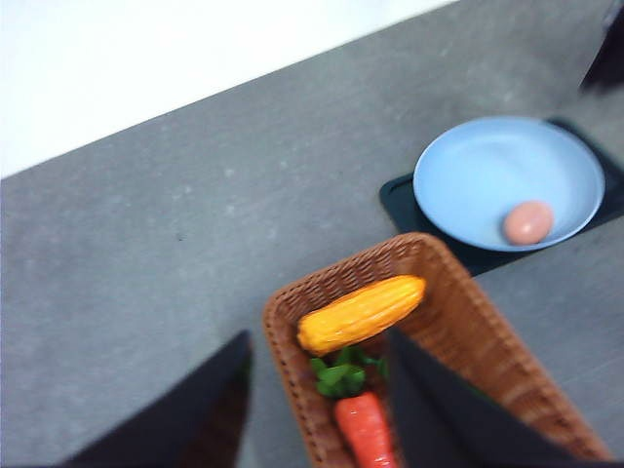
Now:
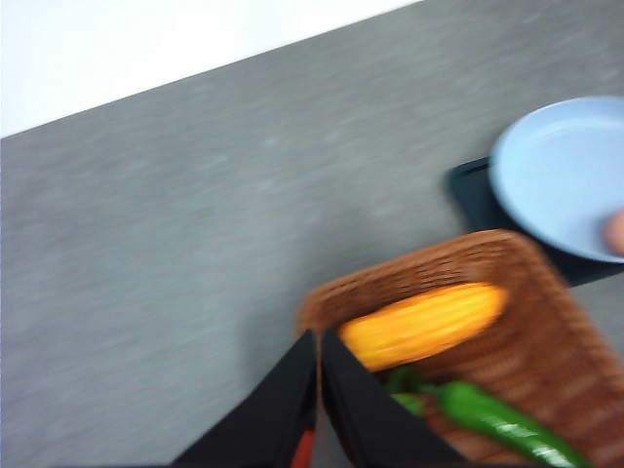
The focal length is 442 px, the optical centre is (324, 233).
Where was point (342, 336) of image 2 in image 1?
[301, 327]
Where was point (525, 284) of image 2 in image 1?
[439, 273]
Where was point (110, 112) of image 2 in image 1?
[83, 154]
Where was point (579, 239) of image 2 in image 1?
[483, 235]
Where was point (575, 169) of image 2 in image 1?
[479, 178]
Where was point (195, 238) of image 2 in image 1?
[172, 260]
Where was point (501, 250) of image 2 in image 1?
[418, 248]
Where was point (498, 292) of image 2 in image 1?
[419, 282]
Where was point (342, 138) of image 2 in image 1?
[293, 165]
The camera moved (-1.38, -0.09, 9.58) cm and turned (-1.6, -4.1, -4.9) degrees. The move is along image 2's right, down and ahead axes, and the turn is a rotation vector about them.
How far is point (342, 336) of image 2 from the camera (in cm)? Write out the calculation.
In image 1: (301, 327)
Lens distortion: small
Corrected for the turn = (301, 327) rotated by (1.6, 4.1, 4.9) degrees = (325, 313)
Parallax in y = 313 - 336 = -23 px
Pixels from centre = 313 - 233 = 80 px
Depth = (focal length * move down - pixels from centre * move ahead) / parallax = (442 * (-0.09) - 80 * 9.58) / (-23) = (-39.78 - 766.4) / (-23) = -806.18 / (-23) = 35.1 cm
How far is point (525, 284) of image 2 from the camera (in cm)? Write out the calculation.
In image 1: (439, 273)
Lens distortion: small
Corrected for the turn = (439, 273) rotated by (1.6, 4.1, 4.9) degrees = (470, 273)
Parallax in x = 470 - 525 = -55 px
Pixels from centre = 470 - 324 = 146 px
Depth = (focal length * move right - pixels from centre * move ahead) / parallax = (442 * (-1.38) - 146 * 9.58) / (-55) = (-609.96 - 1398.68) / (-55) = -2008.64 / (-55) = 36.5 cm
